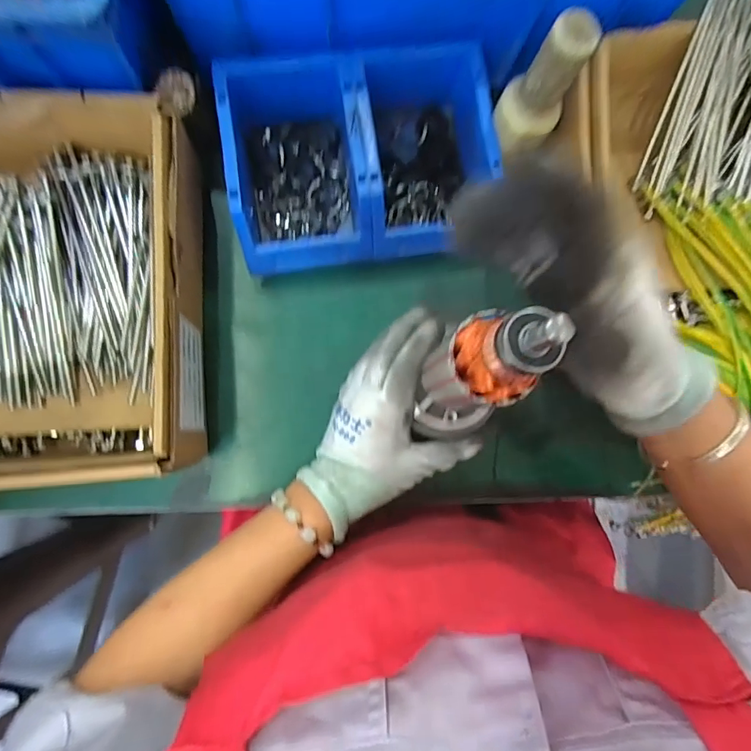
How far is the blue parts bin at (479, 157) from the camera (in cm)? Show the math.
Endpoints: (418, 45), (442, 252)
True span ≈ 17.9 cm
Span in pixels = √((442 − 418)² + (252 − 45)²) = 208 px
Focal length ≈ 460 px
Distance from the camera = focal length × true span ÷ span in pixels = 460 × 17.9 ÷ 208 = 39.6 cm
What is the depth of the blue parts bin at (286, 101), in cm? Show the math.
Endpoints: (277, 58), (304, 271)
True span ≈ 18.0 cm
Span in pixels = √((304 − 277)² + (271 − 58)²) = 215 px
Distance from the camera = focal length × true span ÷ span in pixels = 460 × 18.0 ÷ 215 = 38.5 cm
